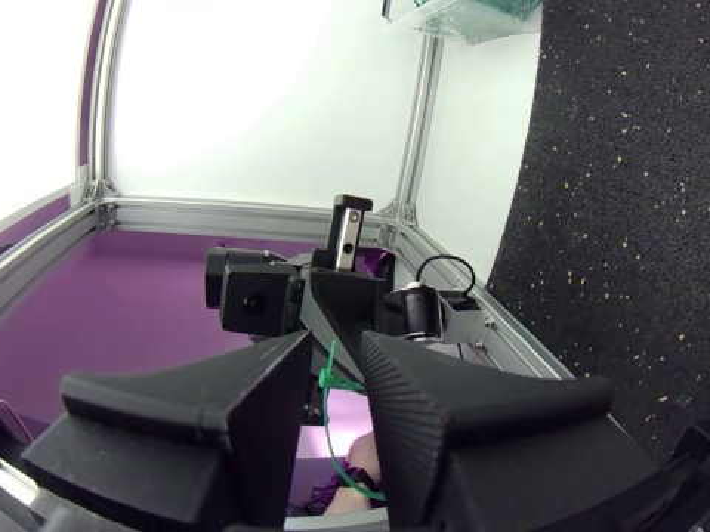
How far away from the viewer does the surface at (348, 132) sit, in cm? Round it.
73 cm
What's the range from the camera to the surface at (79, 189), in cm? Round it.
54 cm
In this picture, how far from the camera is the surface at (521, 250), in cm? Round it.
43 cm
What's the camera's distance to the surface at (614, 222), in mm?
277 mm
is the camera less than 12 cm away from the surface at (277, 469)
yes
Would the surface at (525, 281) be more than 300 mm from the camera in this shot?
yes
